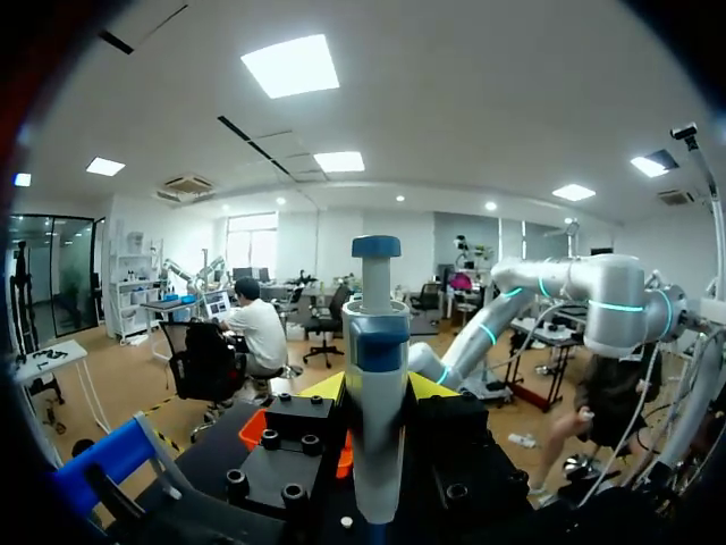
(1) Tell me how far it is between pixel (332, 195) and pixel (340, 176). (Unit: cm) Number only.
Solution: 76
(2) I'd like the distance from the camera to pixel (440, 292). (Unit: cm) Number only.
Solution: 497
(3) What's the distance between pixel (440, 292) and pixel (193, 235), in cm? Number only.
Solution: 586
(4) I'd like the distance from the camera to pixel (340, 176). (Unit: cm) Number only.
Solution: 348
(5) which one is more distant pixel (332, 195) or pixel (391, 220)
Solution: pixel (391, 220)
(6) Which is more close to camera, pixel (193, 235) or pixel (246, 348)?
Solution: pixel (246, 348)
